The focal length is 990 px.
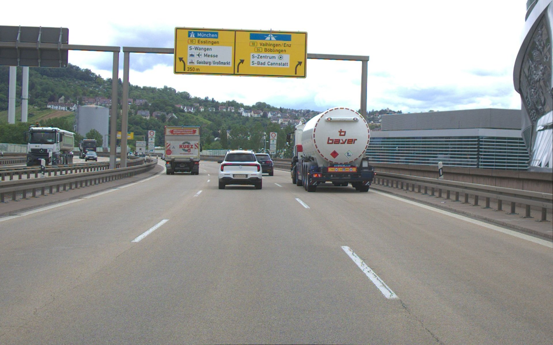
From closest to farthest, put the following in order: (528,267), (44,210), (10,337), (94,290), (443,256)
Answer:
(10,337) → (94,290) → (528,267) → (443,256) → (44,210)

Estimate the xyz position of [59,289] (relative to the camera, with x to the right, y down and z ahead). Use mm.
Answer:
(-2431, 1350, 11154)

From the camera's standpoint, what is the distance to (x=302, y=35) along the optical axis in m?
59.7

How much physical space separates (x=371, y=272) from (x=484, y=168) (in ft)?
65.5

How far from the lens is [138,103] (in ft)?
196

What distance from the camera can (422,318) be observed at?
9416 mm

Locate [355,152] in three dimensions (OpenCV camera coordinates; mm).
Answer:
(3106, -647, 38065)

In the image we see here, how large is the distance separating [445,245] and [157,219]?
8152mm

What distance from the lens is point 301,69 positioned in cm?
5978

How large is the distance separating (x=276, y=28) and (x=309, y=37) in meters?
2.04

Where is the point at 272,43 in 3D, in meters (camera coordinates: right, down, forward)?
(-0.14, -7.52, 59.65)

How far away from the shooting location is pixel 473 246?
16747 mm

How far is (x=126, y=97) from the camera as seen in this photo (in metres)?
59.6

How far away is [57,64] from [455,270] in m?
49.8

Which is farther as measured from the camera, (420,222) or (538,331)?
(420,222)

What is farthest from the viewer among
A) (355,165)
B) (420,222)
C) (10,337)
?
(355,165)

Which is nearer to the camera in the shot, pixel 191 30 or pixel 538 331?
pixel 538 331

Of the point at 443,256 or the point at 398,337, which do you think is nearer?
the point at 398,337

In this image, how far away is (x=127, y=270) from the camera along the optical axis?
511 inches

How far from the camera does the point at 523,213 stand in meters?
24.0

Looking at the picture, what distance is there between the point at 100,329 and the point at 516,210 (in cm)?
1868

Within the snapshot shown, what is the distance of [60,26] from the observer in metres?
59.9

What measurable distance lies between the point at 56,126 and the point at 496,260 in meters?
66.8
